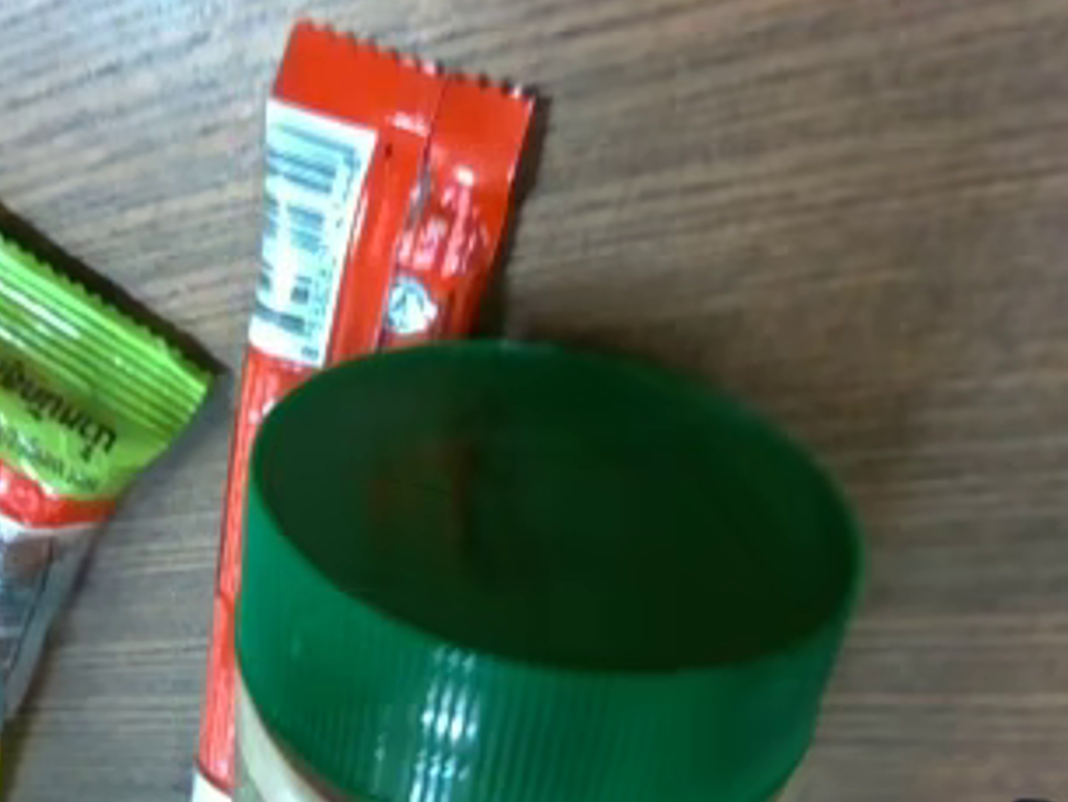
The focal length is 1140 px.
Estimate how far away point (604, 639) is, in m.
0.10
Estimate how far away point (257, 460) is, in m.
0.12
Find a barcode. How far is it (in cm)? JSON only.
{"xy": [316, 145], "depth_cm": 14.7}
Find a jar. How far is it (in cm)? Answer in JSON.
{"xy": [558, 555], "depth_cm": 10.8}
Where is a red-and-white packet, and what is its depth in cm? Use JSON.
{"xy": [393, 134], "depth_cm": 14.4}
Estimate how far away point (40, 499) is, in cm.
17.4
